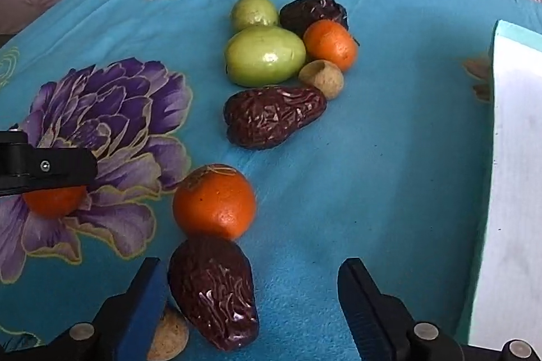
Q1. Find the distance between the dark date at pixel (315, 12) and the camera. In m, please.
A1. 0.213 m

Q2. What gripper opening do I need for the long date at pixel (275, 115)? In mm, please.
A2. 30 mm

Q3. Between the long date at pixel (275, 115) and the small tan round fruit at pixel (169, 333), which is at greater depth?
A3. the long date

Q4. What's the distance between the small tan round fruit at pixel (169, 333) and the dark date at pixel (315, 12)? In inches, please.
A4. 8.3 in

